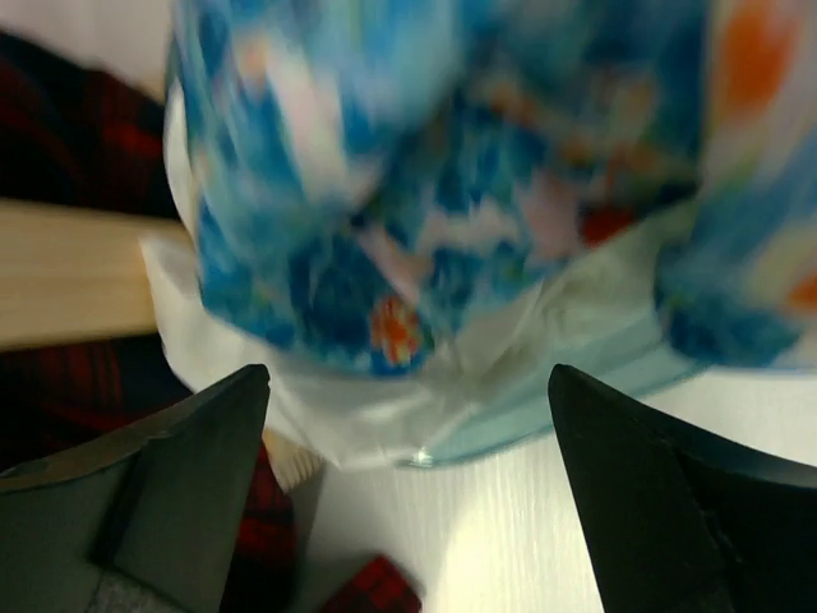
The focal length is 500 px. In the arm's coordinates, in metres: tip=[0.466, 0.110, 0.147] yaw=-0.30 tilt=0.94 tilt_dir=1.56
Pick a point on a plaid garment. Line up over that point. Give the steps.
Plaid garment: at (81, 134)
Going straight down, the gripper lands at: (459, 361)
Offset right in the picture ≈ -0.200 m
Offset up in the picture ≈ 0.116 m
Picture right, in the arm's axes = (cos(yaw), sin(yaw)) = (cos(-0.30), sin(-0.30)) = (0.955, -0.296)
Picture up, in the arm's axes = (-sin(yaw), cos(yaw)) = (0.296, 0.955)
Move = offset right · picture right + offset up · picture up = -0.200 · (0.955, -0.296) + 0.116 · (0.296, 0.955) = (-0.157, 0.170) m
New position = tip + move = (0.466, 0.110) + (-0.157, 0.170) = (0.309, 0.280) m
Length of the move = √((-0.157)² + 0.170²) = 0.231 m
Lined up before moving (within 0.02 m)? 0.231 ≥ 0.02, so no
